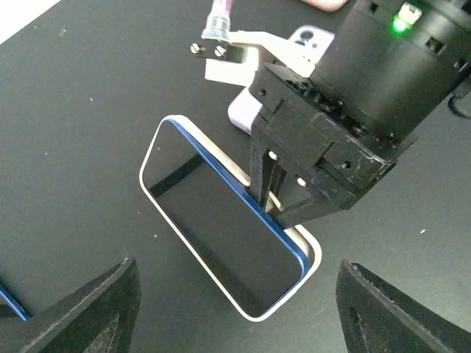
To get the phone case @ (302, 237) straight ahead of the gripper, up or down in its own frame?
down
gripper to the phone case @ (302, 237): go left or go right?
right
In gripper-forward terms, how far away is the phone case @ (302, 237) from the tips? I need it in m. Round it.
about 0.07m
